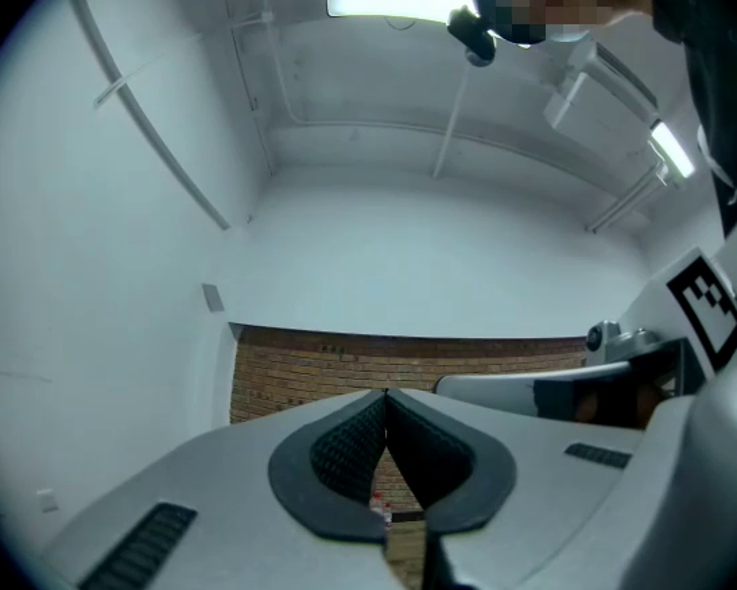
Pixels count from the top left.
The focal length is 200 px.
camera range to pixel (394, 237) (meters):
1.54
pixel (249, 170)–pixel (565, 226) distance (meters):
3.24
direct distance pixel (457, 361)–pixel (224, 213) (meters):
2.03
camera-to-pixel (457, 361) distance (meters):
1.35
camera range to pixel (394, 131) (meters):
1.44
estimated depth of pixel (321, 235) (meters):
1.55
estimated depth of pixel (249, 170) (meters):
1.45
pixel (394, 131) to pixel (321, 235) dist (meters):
1.09
